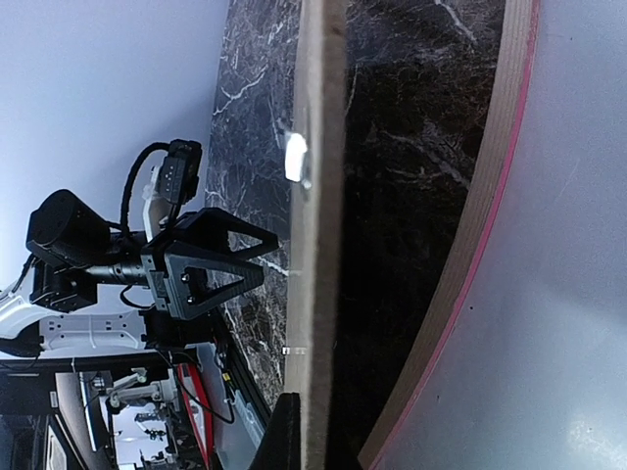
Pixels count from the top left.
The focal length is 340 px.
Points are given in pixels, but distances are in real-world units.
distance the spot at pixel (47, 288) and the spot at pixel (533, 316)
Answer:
~41.7 centimeters.
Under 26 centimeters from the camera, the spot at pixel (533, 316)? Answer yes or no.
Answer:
Yes.
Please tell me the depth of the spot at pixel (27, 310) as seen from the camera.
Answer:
~31.5 centimeters.
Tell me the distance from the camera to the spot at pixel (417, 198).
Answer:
~19.0 centimeters.
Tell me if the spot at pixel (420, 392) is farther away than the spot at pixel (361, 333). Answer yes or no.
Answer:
No.
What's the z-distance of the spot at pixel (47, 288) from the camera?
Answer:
~29.0 centimeters.
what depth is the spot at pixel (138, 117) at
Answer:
~60.5 centimeters.
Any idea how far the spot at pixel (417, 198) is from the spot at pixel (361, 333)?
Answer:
~11.0 centimeters.
